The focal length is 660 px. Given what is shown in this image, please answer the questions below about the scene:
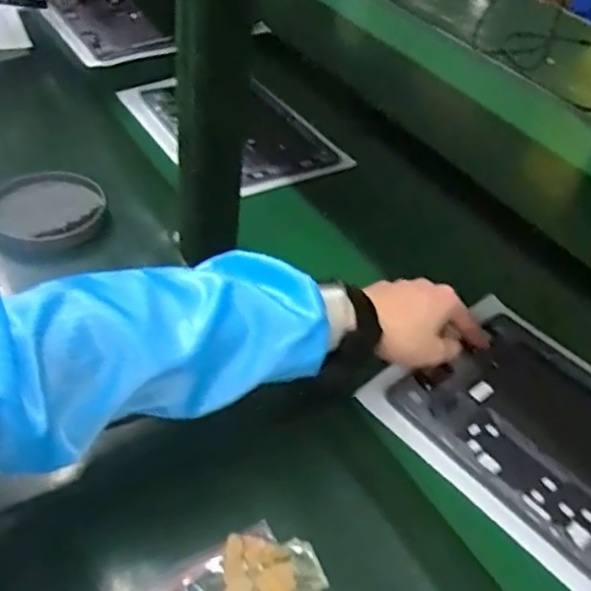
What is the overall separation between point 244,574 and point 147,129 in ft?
2.05

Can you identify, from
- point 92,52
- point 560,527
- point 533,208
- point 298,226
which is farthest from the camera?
point 533,208

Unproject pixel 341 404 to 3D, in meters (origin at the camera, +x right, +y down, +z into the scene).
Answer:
(0.038, 0.090, 0.545)

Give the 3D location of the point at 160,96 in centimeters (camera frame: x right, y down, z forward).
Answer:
(-18.8, -27.7, 92.3)

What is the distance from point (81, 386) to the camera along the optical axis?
37.3 centimetres

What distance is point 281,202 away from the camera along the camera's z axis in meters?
0.79

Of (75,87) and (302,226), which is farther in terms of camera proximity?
(75,87)

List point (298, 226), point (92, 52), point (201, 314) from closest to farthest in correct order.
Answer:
point (201, 314)
point (298, 226)
point (92, 52)

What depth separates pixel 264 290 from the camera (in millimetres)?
437

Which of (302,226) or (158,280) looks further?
(302,226)

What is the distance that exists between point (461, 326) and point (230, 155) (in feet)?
0.92

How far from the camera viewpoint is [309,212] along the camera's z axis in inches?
31.33

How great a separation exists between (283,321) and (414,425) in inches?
7.01

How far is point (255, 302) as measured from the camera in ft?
1.40

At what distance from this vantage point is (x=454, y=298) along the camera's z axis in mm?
540

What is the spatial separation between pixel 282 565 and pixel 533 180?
2.773 ft

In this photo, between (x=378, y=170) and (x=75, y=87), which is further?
(x=75, y=87)

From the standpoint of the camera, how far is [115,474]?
495mm

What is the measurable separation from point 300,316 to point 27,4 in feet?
2.33

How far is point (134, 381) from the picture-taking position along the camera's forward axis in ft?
1.25

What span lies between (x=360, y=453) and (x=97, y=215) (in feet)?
1.19

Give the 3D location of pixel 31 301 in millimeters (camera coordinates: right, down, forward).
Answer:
(-140, 3, 350)

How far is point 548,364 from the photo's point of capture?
607 mm
